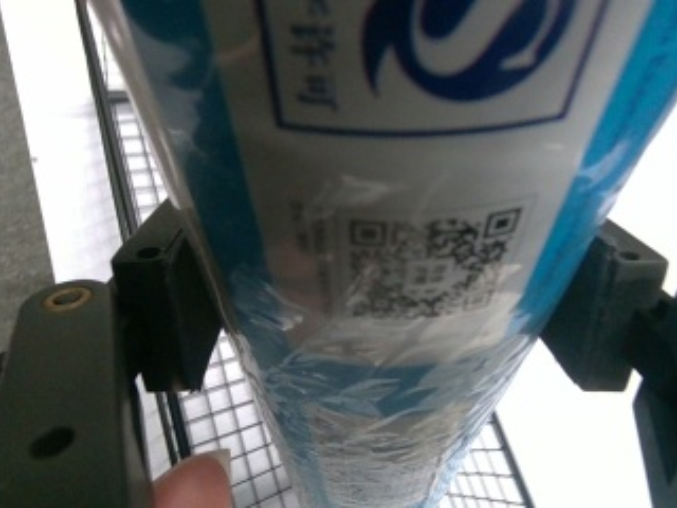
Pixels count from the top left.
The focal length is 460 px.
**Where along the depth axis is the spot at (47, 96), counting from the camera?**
Roughly 0.288 m

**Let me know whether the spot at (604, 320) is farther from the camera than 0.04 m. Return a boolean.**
True

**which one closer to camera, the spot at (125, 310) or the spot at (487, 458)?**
The spot at (125, 310)

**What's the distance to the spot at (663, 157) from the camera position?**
Roughly 0.536 m

